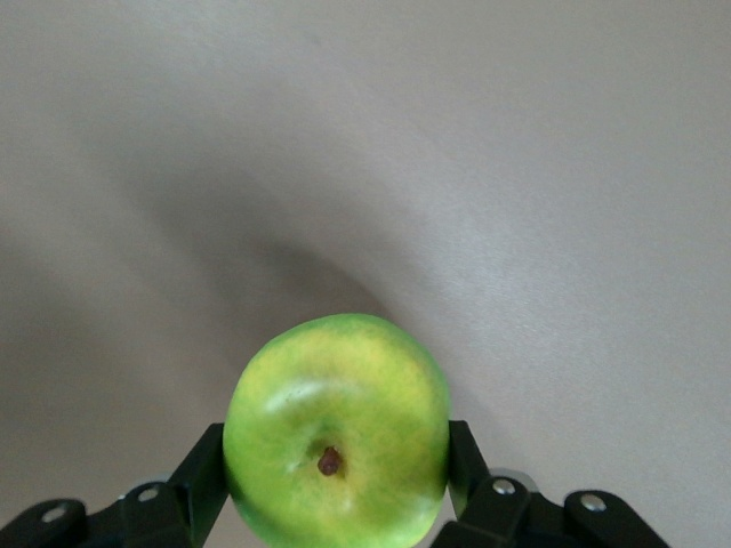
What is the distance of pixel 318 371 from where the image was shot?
131 millimetres

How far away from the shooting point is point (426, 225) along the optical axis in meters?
0.22

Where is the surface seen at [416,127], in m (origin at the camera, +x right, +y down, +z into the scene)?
(0.024, -0.074, 0.219)

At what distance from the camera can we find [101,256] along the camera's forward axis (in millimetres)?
234

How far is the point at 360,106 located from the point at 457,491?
17.5 centimetres

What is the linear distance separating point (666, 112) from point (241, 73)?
0.21 meters

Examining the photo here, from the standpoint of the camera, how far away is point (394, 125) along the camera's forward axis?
21.9cm

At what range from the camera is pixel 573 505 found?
0.10 m

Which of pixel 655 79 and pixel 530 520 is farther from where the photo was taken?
pixel 655 79

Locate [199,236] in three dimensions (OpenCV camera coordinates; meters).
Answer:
(-0.088, -0.020, 0.230)

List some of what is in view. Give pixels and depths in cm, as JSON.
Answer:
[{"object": "apple", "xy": [336, 400], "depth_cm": 12.8}]

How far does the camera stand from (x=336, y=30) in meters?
0.22

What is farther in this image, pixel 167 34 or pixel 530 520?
pixel 167 34

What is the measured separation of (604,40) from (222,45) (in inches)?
7.38

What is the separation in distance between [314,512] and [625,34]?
24.4 cm

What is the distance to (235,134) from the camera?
224mm

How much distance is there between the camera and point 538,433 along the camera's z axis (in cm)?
23.0

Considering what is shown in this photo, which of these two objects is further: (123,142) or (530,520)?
(123,142)
